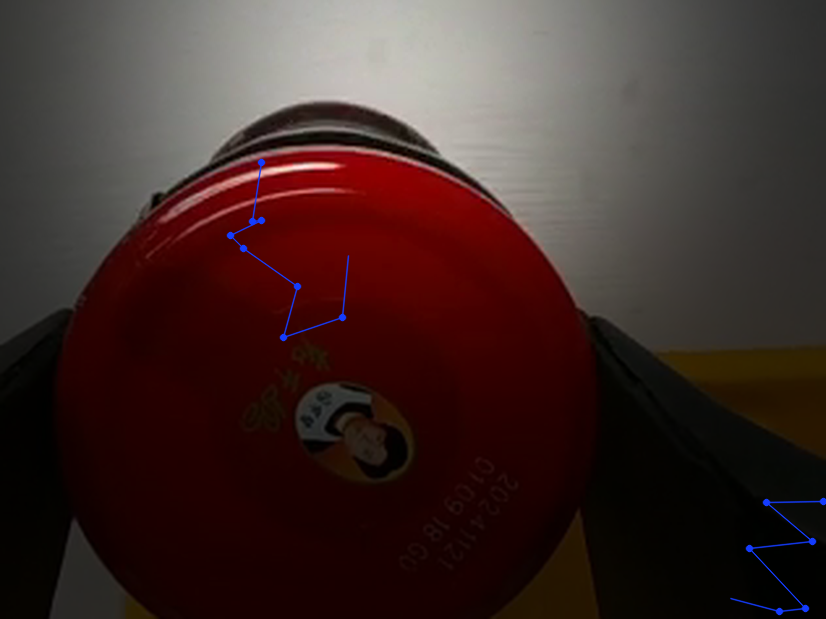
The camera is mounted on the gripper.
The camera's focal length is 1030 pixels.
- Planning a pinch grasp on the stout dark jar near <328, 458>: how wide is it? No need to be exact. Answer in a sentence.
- It measures about 0.06 m.
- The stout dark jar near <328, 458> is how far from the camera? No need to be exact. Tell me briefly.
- Roughly 0.12 m from the viewpoint.
